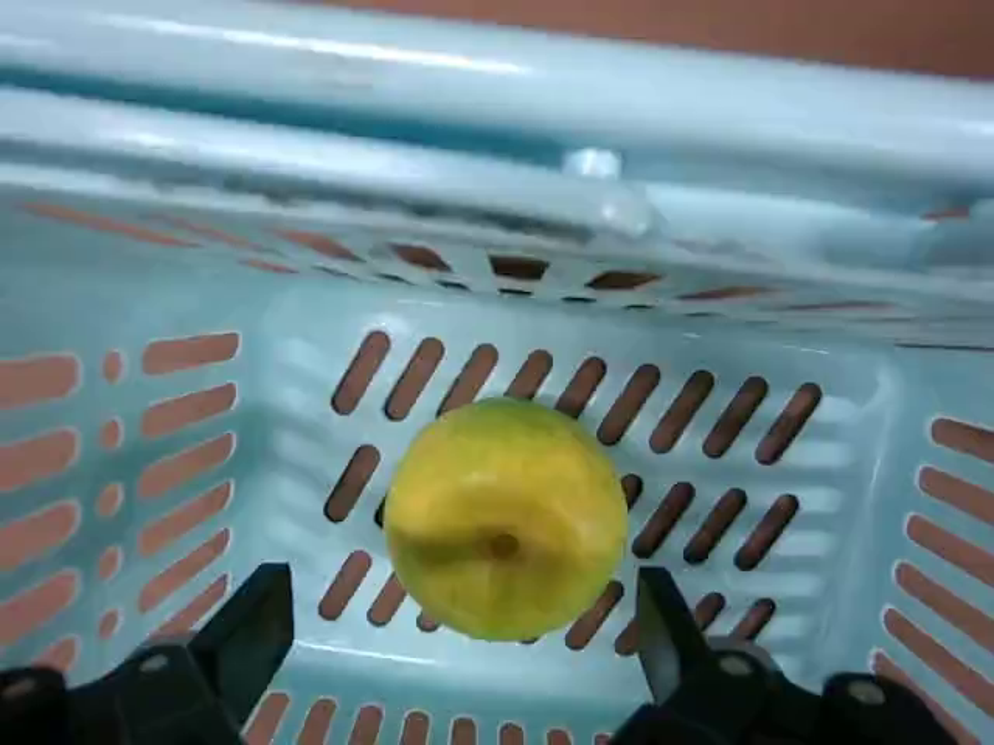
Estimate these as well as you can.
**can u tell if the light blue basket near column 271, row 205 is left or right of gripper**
Left.

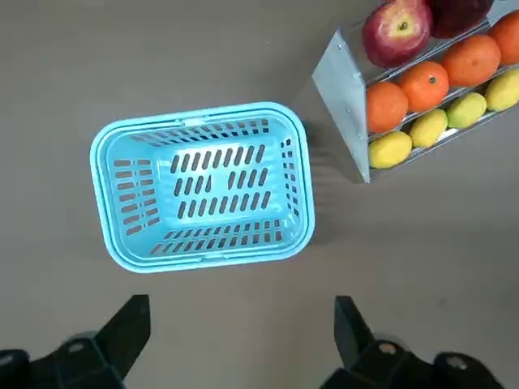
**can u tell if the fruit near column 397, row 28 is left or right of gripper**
Right.

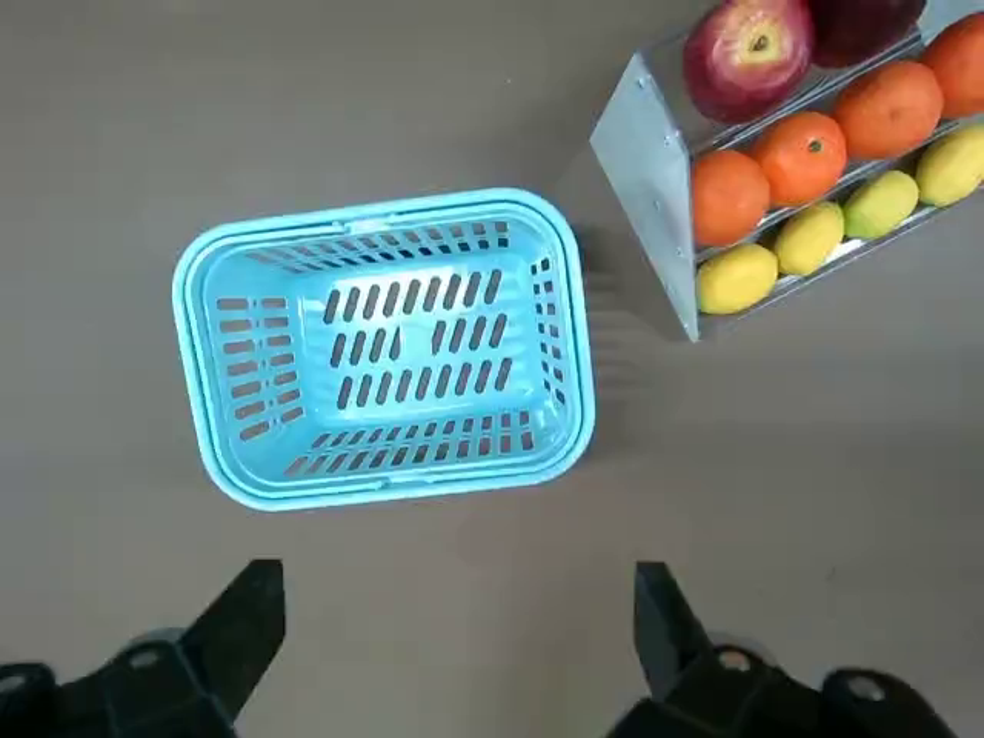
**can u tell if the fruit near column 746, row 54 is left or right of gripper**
Right.

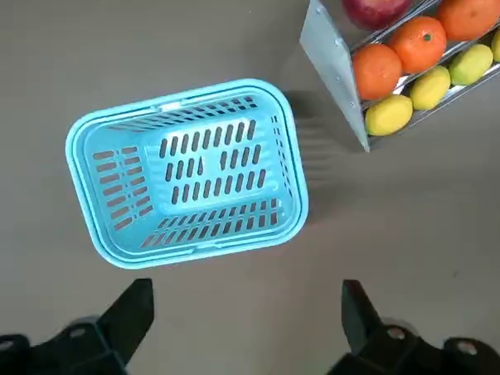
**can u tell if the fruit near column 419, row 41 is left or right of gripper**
Right.

